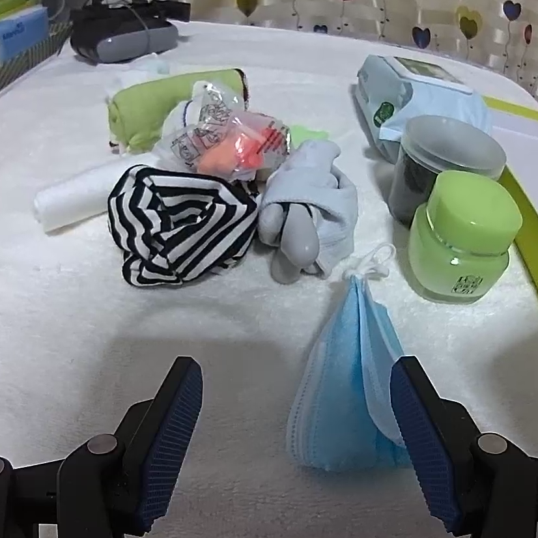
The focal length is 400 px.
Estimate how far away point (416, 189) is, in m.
0.24
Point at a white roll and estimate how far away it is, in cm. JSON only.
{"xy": [75, 198], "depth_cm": 20.9}
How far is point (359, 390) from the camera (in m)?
0.15
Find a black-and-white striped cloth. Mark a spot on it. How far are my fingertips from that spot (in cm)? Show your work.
Where the fingertips would meet: pixel (293, 365), depth ≈ 13.1 cm
Black-and-white striped cloth: pixel (177, 228), depth ≈ 17.8 cm
Ahead = object depth − fingertip depth = 17.8 − 13.1 = 4.7 cm
Right of the fingertips ≈ -5.3 cm
Down from the fingertips ≈ -5.0 cm
Distance = √(ahead² + right² + down²) = √(4.7² + (-5.3)² + (-5.0)²) = 8.7 cm
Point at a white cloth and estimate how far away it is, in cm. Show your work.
Pixel: (307, 178)
Edge pixels: (285, 160), (354, 237)
Size in the image = √((354 − 285)² + (237 − 160)²) = 103 px
Actual size ≈ 5.6 cm
Depth = focal length × actual size ÷ size in the image = 400 × 5.6 ÷ 103 = 21.7 cm
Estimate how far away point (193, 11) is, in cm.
61.1
